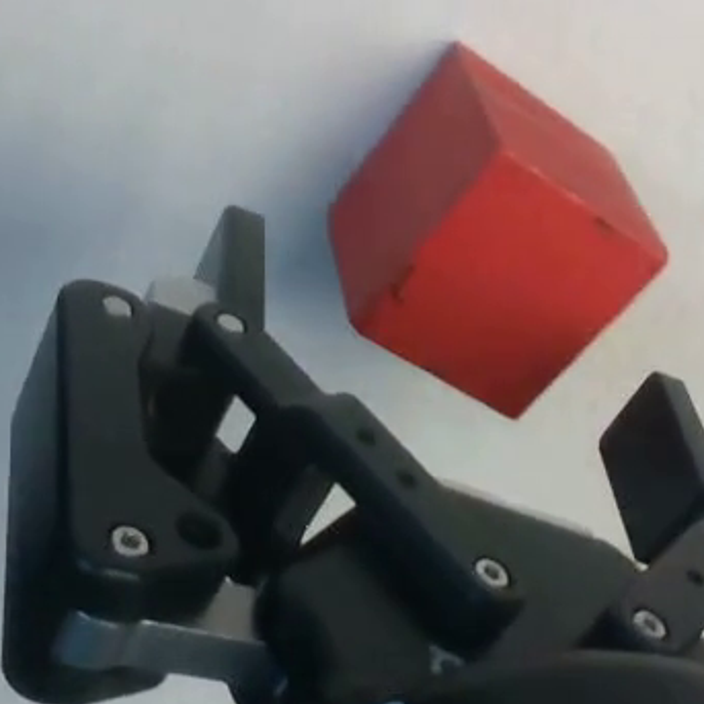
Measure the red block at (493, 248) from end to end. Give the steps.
Real size ≈ 6.7 cm
Endpoints: (371, 154), (600, 330)
Size in pixels = √((600 − 371)² + (330 − 154)²) = 289 px
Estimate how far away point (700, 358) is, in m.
0.343
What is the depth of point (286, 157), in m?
0.294
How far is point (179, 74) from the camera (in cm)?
27.9
